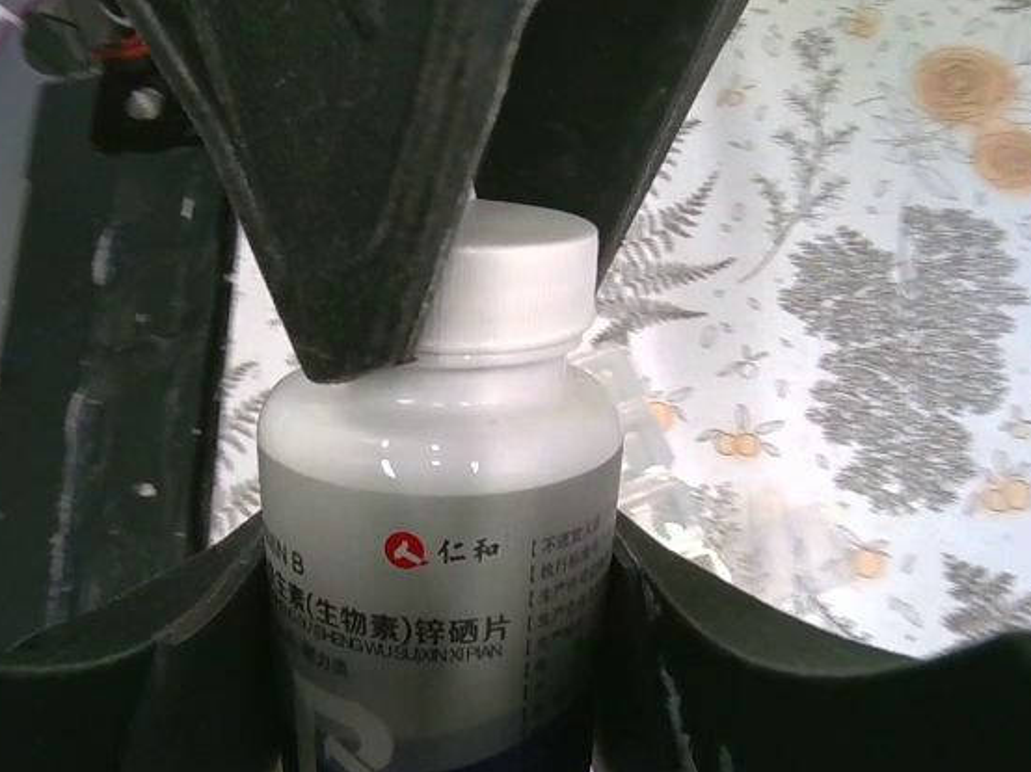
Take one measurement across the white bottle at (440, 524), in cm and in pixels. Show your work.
Actual size ≈ 4.5 cm
Opposite edges: (265, 524), (613, 524)
Size in the image = 613 - 265 = 348 px
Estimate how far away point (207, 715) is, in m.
0.082
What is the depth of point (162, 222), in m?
0.382
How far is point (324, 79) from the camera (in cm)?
6.6
